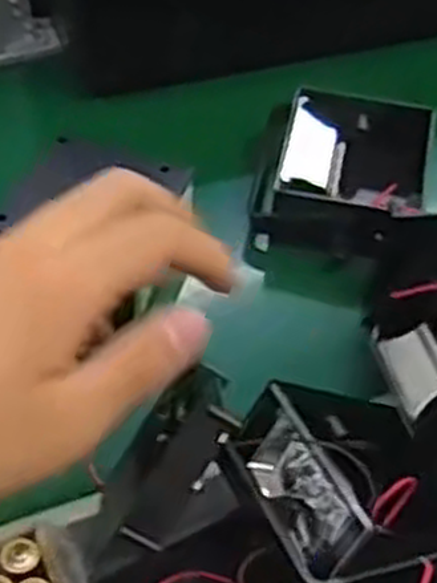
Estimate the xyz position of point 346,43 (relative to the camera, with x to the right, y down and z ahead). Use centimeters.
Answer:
(8.1, -15.6, 65.2)

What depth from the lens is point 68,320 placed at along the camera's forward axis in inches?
13.35

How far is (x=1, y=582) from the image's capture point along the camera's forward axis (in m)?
0.38

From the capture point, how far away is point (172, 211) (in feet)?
1.22

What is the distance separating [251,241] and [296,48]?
15.0 centimetres

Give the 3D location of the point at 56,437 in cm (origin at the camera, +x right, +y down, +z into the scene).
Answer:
(-5.3, 4.8, 33.3)

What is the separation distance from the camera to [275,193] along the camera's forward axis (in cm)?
54.5

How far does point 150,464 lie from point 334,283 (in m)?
0.16

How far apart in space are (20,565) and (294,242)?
0.828 feet

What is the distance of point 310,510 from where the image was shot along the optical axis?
406 millimetres

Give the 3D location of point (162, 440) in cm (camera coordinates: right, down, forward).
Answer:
(-2.5, 6.8, 46.2)

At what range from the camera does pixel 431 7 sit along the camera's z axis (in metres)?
0.67

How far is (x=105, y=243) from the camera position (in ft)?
1.15

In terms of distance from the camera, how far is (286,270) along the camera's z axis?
566 mm

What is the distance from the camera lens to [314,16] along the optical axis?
25.09 inches
